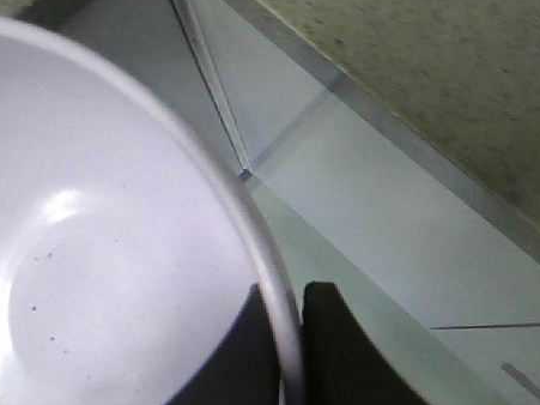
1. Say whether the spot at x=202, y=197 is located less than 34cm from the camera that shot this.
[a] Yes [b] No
a
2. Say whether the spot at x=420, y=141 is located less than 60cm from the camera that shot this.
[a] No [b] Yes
b
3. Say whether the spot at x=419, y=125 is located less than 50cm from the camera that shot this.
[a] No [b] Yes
b
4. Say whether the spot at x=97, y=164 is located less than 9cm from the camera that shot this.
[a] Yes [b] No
b
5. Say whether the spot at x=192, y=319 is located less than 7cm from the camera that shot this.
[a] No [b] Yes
a
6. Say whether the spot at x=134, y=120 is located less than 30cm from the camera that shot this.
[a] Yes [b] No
a
